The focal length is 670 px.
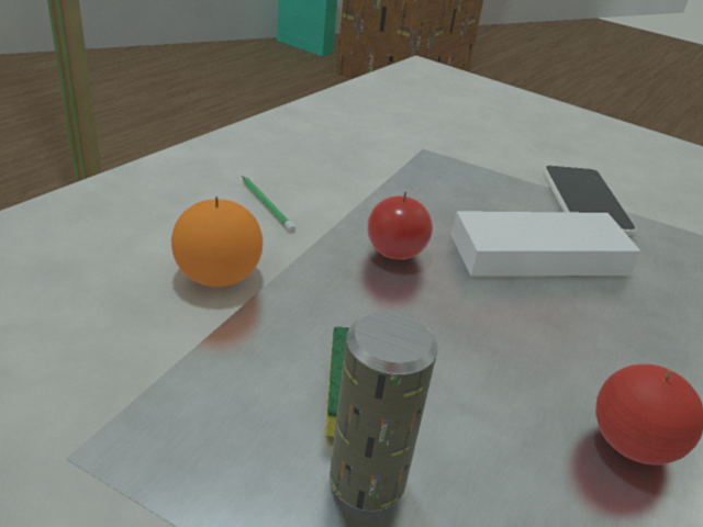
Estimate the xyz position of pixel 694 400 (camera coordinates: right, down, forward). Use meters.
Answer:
(0.241, 0.096, 0.470)

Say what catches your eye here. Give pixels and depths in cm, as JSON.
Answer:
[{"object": "pencil", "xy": [269, 204], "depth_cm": 73.9}, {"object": "phone", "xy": [587, 194], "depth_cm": 83.2}, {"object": "box", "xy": [543, 244], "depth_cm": 67.9}, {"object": "can", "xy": [380, 407], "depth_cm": 38.1}]

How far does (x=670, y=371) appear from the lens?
46.9cm

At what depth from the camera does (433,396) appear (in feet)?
1.749

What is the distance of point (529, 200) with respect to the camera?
82.3 cm

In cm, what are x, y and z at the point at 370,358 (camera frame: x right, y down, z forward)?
(1.1, 5.3, 36.8)

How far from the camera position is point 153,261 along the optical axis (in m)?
0.644

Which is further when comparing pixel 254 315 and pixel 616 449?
pixel 254 315

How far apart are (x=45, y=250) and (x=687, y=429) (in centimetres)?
57.2

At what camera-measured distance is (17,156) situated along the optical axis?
229.3 centimetres

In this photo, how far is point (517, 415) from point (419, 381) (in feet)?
0.606

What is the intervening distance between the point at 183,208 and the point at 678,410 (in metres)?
0.516

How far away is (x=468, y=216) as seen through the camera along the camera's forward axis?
27.96 inches

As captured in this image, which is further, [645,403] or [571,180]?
[571,180]

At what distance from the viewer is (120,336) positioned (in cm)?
55.4

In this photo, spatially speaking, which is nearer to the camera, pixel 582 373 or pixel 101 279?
pixel 582 373

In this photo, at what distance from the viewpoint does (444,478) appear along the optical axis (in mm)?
470

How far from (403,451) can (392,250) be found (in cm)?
28.1
